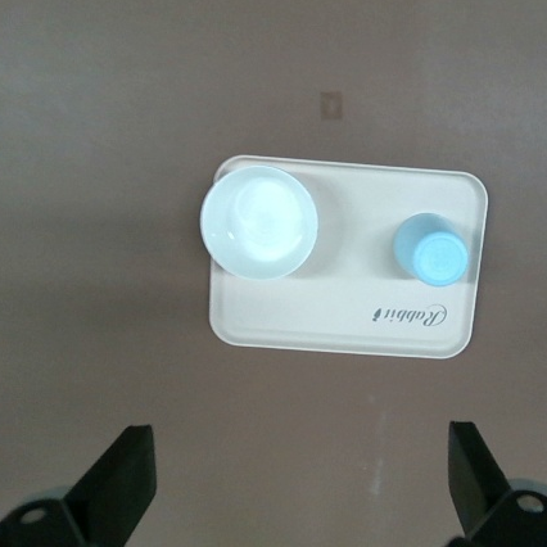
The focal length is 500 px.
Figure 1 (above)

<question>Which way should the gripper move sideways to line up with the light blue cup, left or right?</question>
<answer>right</answer>
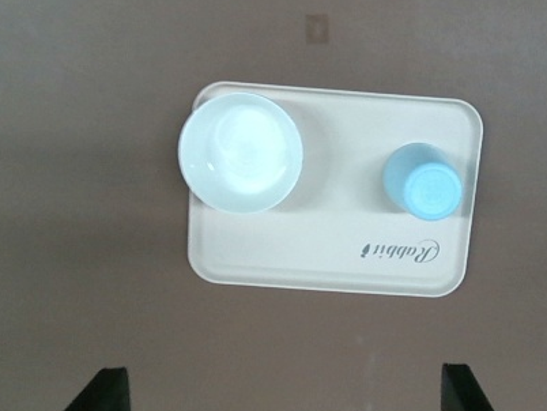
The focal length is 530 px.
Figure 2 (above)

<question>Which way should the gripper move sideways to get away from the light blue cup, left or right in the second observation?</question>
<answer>left</answer>
